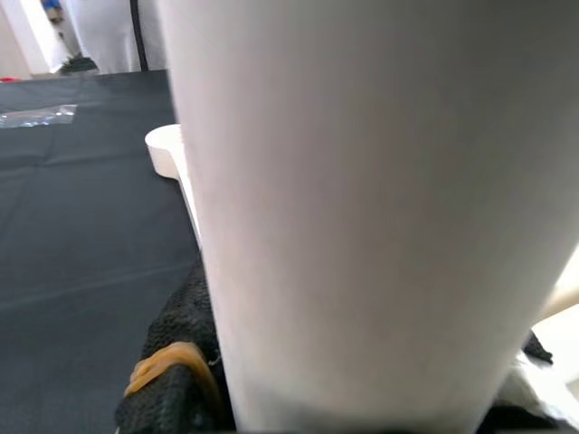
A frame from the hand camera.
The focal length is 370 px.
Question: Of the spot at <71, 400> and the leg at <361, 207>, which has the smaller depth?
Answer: leg at <361, 207>

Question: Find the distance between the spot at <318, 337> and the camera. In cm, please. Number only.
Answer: 5.4

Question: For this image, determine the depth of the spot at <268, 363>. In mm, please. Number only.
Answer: 60

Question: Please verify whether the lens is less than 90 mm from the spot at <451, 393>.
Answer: yes

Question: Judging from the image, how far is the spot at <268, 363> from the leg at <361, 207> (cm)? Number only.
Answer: 3.3

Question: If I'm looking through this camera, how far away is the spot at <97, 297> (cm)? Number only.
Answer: 25.3

